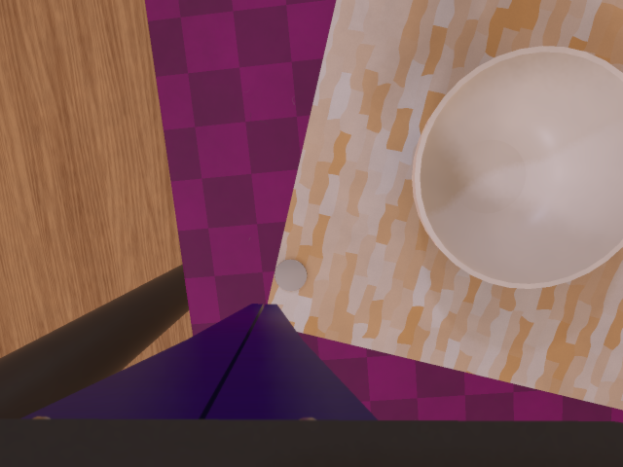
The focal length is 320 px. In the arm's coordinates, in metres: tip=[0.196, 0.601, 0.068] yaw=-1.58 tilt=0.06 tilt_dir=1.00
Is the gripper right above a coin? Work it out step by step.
Coin: at (290, 274)
Going straight down, the gripper lands at: (290, 256)
Error right in the picture ≈ 0.000 m
Error up in the picture ≈ -0.014 m
Picture right, in the arm's axes = (cos(yaw), sin(yaw)) = (cos(-1.58), sin(-1.58)) = (-0.009, -1.000)
Picture up, in the arm's axes = (-sin(yaw), cos(yaw)) = (1.000, -0.009)
Move = error right × picture right + error up × picture up = 0.000 × (-0.009, -1.000) + (-0.014) × (1.000, -0.009) = (-0.014, 0.000) m
Goal = tip + move = (0.196, 0.601) + (-0.014, 0.000) = (0.182, 0.601) m
Distance to move = √((-0.014)² + 0.000²) = 0.014 m
Lined up (within 0.02 m)? 0.014 < 0.02, so yes
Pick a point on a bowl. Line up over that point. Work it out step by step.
Bowl: at (526, 168)
Going straight down, the gripper lands at: (290, 256)
Error right in the picture ≈ 0.166 m
Error up in the picture ≈ 0.069 m
Picture right, in the arm's axes = (cos(yaw), sin(yaw)) = (cos(-1.58), sin(-1.58)) = (-0.009, -1.000)
Picture up, in the arm's axes = (-sin(yaw), cos(yaw)) = (1.000, -0.009)
Move = error right × picture right + error up × picture up = 0.166 × (-0.009, -1.000) + 0.069 × (1.000, -0.009) = (0.068, -0.167) m
Goal = tip + move = (0.196, 0.601) + (0.068, -0.167) = (0.264, 0.434) m
Distance to move = √(0.068² + (-0.167)²) = 0.180 m
Lined up before moving (within 0.02 m)? 0.180 ≥ 0.02, so no
